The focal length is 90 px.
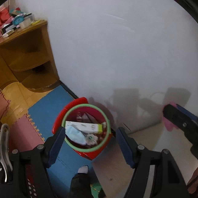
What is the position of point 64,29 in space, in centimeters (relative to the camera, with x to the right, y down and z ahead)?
(-17.9, -39.2, 38.6)

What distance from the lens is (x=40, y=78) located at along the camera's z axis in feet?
3.208

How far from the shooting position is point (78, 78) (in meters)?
0.662

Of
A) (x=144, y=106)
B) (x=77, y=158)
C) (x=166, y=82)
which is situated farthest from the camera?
(x=77, y=158)

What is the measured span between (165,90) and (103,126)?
1.160ft

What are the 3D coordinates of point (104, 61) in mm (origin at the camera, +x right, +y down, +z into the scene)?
(28, -167, 389)

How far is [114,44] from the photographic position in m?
0.298

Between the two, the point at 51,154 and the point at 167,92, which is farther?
the point at 167,92

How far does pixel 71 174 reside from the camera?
66.8cm

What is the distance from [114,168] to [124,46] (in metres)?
0.520

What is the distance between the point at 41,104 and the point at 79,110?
27.39 inches

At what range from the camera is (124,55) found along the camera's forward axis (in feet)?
0.993

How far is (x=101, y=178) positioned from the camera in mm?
339

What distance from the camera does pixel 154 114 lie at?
37.0 centimetres

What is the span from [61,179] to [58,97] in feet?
3.025

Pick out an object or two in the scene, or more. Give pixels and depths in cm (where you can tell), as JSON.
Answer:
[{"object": "pink ring", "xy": [168, 121]}, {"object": "pale wooden table", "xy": [116, 167], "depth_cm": 35.5}]

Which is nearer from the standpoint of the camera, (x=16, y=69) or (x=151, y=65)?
(x=151, y=65)

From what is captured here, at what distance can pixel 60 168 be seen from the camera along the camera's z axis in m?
0.673
